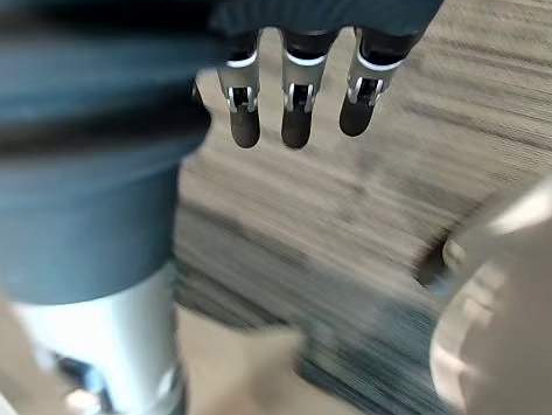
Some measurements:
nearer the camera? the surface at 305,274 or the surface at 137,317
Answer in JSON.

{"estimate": "surface at 137,317"}

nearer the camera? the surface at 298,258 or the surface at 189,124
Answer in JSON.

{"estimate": "surface at 189,124"}

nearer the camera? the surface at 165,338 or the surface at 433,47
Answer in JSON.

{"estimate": "surface at 165,338"}

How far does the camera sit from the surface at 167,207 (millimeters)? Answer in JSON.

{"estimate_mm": 63}

